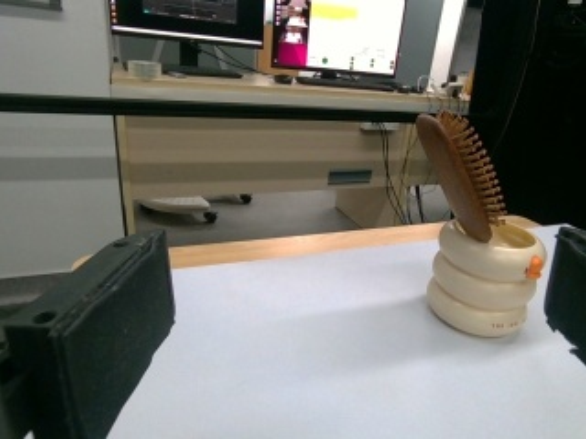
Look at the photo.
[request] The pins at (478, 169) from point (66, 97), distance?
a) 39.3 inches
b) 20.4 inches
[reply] a)
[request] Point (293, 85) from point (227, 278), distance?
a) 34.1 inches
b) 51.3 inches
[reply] b)
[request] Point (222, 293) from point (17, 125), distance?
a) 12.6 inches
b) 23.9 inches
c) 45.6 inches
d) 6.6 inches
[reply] c)
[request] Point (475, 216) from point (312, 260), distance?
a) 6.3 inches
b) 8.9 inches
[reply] b)
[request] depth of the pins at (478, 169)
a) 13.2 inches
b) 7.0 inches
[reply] a)
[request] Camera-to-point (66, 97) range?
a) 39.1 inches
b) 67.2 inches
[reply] a)
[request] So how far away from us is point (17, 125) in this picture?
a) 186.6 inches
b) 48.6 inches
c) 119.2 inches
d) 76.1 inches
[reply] b)
